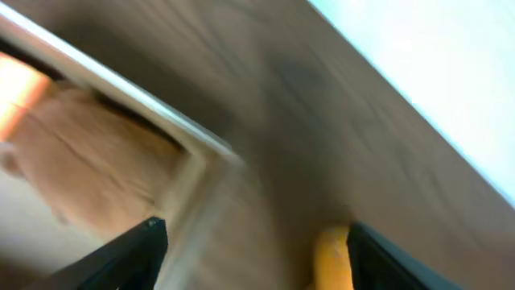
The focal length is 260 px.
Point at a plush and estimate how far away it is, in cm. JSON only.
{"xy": [89, 172], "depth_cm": 21.9}
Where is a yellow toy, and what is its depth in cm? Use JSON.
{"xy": [334, 258], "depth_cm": 26.0}
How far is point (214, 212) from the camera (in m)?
0.263
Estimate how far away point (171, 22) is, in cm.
26.5
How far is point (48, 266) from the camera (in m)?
0.203
